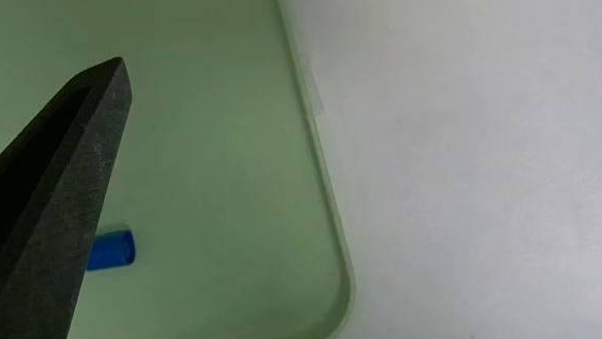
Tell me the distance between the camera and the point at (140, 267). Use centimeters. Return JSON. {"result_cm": 35.5}
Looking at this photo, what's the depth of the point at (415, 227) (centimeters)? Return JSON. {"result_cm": 33.6}
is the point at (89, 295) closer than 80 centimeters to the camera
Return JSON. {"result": true}
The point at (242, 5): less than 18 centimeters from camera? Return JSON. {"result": false}
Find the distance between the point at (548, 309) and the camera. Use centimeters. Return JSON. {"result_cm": 33.4}
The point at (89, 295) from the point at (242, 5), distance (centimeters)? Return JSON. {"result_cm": 17.0}
